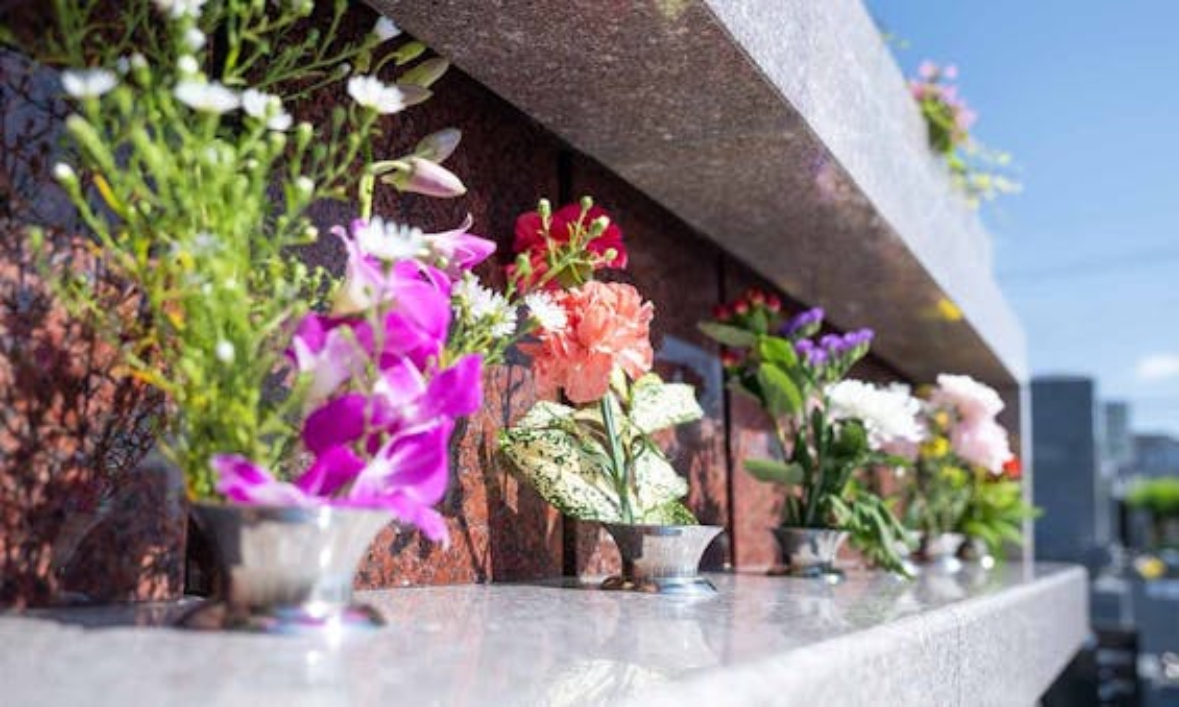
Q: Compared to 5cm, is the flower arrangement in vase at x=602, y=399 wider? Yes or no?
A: Yes.
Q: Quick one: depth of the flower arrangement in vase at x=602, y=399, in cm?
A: 102.1cm.
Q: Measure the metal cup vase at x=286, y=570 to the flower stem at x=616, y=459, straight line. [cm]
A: 34.1cm.
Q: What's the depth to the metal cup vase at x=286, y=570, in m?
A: 0.710m.
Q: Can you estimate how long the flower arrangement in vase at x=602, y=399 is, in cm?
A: 23.0cm.
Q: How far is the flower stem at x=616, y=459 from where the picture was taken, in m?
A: 1.021m.
